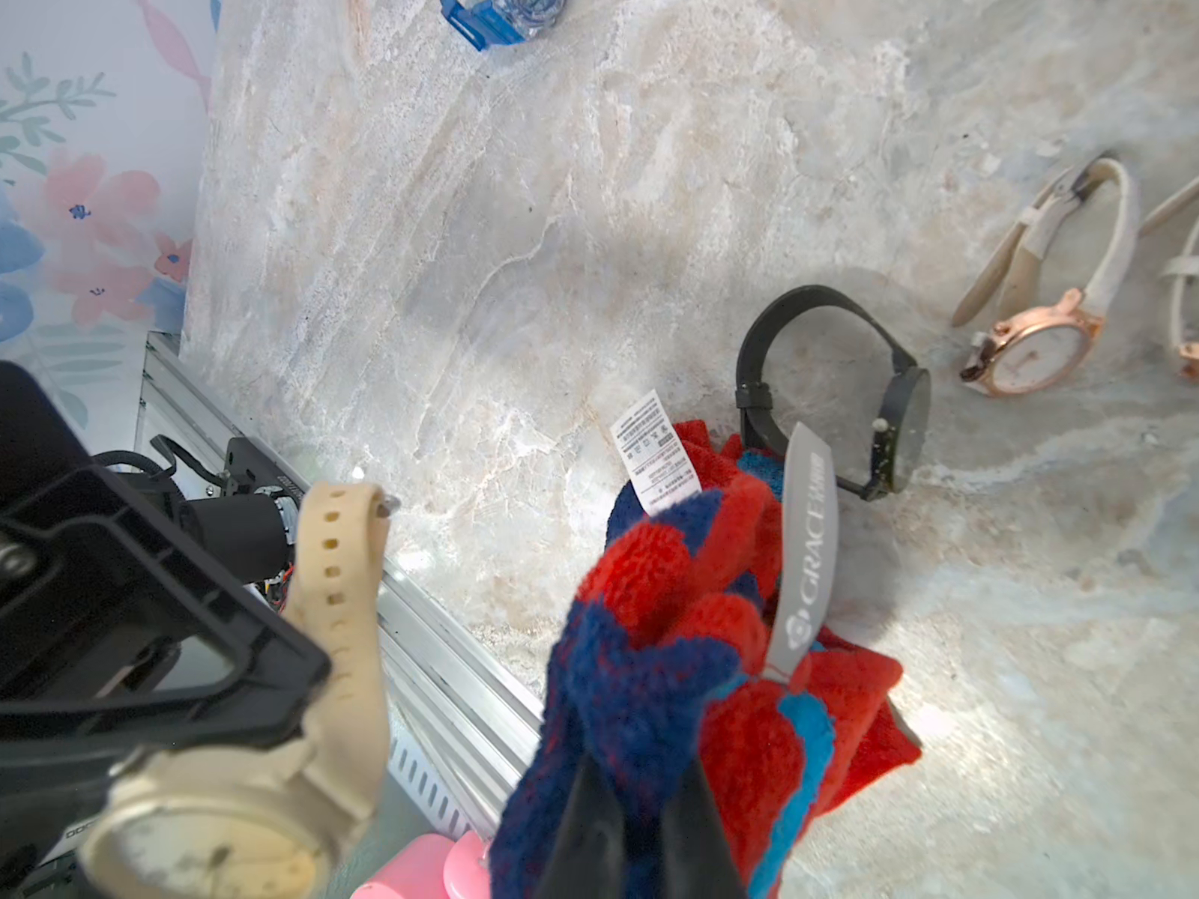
Pulled directly away from the camera, would the black watch at column 900, row 428 lead the way ahead of the cream watch at column 220, row 822?
A) yes
B) no
A) yes
Treating the picture as a map oriented with south at the top, which is further south: the black watch at column 900, row 428 or the cream watch at column 220, row 822?
A) the black watch
B) the cream watch
A) the black watch
If the photo is flipped horizontally, on which side of the cream watch at column 220, row 822 would the black watch at column 900, row 428 appear: right or left?
A) left
B) right
A) left
Tearing strips off a print of this image starting at its bottom, which of the rose-gold watch at column 1035, row 344 or the cream watch at column 220, row 822 is torn away first?
A) the rose-gold watch
B) the cream watch
B) the cream watch
In image terms, which way, left or right, should the gripper shift to go from the rose-gold watch at column 1035, row 344 over to the cream watch at column 220, row 822?
A) right
B) left
B) left
